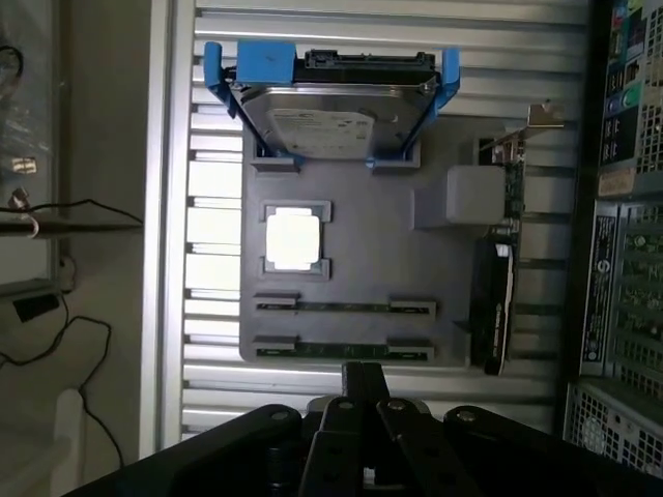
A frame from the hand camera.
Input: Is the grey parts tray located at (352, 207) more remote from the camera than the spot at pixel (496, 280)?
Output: Yes.
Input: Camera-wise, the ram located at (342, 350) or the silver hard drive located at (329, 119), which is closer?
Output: the silver hard drive
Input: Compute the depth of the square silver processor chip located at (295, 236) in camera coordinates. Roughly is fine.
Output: Roughly 33cm.
